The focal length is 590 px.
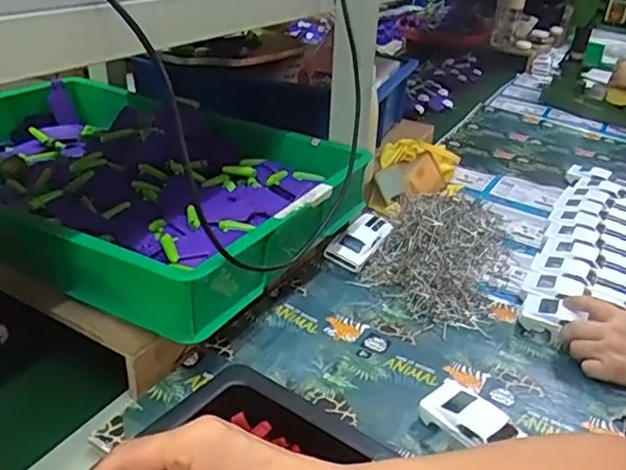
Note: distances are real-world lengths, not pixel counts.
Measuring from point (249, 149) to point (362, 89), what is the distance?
0.599ft

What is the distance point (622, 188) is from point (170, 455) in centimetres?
94.4

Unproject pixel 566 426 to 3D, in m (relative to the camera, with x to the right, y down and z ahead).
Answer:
(0.246, 0.185, 0.555)

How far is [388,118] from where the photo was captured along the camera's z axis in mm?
1041

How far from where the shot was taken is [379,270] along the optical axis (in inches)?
30.29

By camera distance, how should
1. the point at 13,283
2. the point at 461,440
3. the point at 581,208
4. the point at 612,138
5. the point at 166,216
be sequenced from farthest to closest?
the point at 612,138 → the point at 581,208 → the point at 166,216 → the point at 13,283 → the point at 461,440

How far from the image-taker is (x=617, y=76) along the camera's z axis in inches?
52.37

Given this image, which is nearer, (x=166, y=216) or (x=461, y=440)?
(x=461, y=440)

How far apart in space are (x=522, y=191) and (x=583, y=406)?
0.526 meters

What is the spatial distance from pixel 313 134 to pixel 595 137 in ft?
2.576

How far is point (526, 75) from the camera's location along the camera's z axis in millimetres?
1663

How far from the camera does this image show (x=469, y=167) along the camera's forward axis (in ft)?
3.594

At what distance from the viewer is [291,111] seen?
879 mm

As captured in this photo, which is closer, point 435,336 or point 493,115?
point 435,336

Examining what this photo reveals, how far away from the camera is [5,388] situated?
63.7cm

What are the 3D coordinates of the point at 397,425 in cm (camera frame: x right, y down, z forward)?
(7.9, 17.8, 55.0)

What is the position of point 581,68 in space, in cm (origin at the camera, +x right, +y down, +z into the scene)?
(65.8, -40.9, 141.1)

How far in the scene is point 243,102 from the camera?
0.904 meters

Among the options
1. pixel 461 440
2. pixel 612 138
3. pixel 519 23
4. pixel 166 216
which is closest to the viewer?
pixel 461 440

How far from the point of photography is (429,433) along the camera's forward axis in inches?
20.96

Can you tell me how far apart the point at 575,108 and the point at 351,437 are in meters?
1.212

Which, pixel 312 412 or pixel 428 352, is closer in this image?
pixel 312 412

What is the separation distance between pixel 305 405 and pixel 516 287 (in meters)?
0.426
